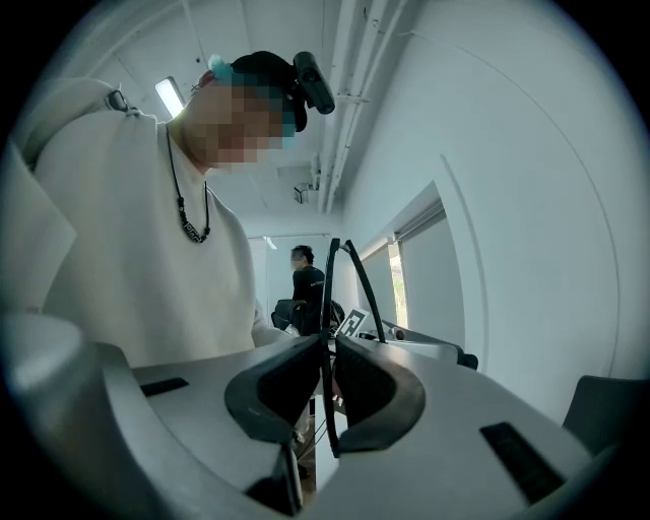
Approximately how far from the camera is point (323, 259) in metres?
2.55

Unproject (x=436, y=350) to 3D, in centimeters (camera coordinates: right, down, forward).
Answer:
(10.4, 9.1, 11.6)

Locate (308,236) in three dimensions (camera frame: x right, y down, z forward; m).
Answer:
(-0.341, -0.366, 2.596)

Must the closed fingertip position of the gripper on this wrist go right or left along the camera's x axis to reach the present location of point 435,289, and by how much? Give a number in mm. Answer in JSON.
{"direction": "right", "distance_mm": 722}

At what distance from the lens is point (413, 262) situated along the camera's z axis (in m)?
1.13

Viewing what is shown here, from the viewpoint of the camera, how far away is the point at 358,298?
2.43m

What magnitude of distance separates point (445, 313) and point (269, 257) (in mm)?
2456

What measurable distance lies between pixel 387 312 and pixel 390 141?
1608 mm

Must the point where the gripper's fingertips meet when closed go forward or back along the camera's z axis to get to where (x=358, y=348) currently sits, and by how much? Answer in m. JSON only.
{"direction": "back", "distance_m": 0.026}

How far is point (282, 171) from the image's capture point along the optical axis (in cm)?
272.7

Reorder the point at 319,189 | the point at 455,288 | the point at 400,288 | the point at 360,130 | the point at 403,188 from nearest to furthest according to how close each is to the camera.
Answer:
the point at 455,288 → the point at 403,188 → the point at 400,288 → the point at 360,130 → the point at 319,189

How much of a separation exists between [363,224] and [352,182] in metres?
0.80

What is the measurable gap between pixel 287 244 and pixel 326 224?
748 millimetres

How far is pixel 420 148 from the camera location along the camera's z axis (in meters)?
0.71

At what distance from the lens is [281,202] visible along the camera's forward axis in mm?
2649

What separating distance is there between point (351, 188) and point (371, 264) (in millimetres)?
1149

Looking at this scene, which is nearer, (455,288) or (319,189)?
(455,288)

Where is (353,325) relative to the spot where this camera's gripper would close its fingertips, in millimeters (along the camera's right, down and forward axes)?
(46, 50, 111)

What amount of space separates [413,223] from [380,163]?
654mm

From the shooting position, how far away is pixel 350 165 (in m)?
1.98

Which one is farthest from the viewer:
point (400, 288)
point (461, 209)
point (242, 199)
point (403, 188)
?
point (242, 199)

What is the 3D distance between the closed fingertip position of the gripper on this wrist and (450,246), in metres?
1.00

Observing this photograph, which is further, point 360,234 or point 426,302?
point 360,234

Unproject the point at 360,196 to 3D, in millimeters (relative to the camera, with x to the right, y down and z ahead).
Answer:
(398, -759, 1806)

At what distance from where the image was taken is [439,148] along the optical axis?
0.58 meters

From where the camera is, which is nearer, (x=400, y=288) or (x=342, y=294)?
(x=400, y=288)

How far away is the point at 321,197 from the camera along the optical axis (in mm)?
2333
